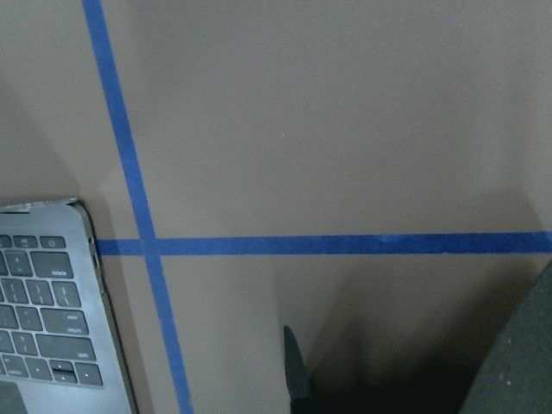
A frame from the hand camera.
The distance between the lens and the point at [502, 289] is 18 cm.
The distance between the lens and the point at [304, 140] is 18 cm.
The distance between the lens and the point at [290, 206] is 19 cm.
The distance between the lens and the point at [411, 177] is 17 cm.
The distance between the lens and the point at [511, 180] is 16 cm.
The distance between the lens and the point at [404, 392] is 21 cm.
